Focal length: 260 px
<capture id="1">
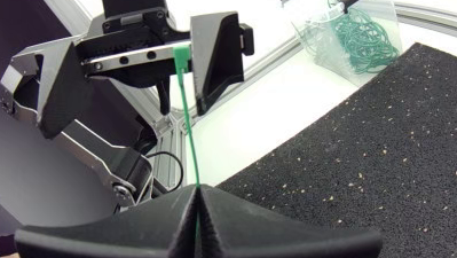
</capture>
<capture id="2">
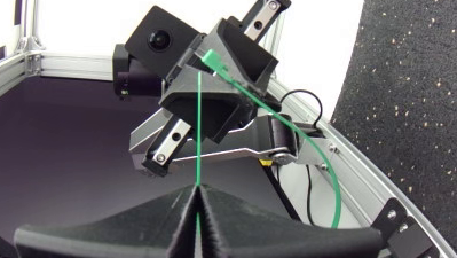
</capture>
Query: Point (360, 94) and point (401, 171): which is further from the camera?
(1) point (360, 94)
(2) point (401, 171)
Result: (1) point (360, 94)
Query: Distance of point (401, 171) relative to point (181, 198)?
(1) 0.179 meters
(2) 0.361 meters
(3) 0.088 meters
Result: (2) 0.361 meters
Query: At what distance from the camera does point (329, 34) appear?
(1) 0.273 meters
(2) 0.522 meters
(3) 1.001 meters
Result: (2) 0.522 meters
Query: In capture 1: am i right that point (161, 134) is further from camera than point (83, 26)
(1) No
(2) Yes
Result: (2) Yes
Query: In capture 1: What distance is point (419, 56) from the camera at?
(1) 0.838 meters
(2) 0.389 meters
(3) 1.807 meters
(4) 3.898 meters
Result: (2) 0.389 meters
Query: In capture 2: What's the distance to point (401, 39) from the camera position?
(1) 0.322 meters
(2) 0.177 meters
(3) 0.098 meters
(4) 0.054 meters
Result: (1) 0.322 meters
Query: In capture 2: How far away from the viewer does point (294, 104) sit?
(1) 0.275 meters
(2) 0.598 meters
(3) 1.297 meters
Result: (2) 0.598 meters
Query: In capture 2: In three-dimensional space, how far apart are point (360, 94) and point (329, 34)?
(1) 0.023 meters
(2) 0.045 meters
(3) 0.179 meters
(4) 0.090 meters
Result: (3) 0.179 meters
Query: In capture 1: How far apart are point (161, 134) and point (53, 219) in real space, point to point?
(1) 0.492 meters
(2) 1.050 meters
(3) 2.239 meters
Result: (2) 1.050 meters
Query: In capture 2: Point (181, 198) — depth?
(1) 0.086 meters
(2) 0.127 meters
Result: (1) 0.086 meters
